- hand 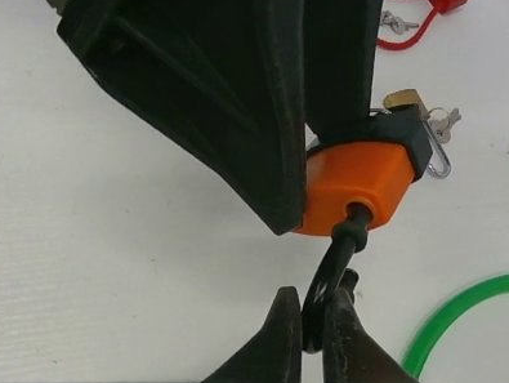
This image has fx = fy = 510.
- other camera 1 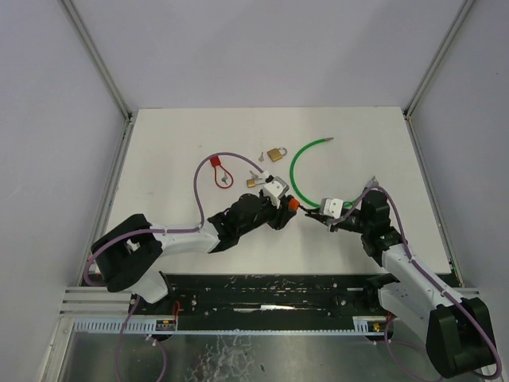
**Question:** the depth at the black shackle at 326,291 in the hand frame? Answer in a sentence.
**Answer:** The camera is separated from the black shackle at 326,291 in the hand frame by 13.1 centimetres.

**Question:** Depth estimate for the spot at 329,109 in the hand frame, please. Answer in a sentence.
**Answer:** Judging by eye, the spot at 329,109 in the hand frame is 17.4 centimetres from the camera.

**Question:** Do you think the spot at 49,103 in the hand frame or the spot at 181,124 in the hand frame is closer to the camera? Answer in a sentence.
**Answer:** Comparing how far the spot at 49,103 in the hand frame and the spot at 181,124 in the hand frame are from the camera, the nearer is the spot at 181,124 in the hand frame.

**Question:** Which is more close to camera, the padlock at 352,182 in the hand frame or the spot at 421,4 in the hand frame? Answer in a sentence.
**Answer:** The padlock at 352,182 in the hand frame and the spot at 421,4 in the hand frame differ in depth, and the closer of them is the padlock at 352,182 in the hand frame.

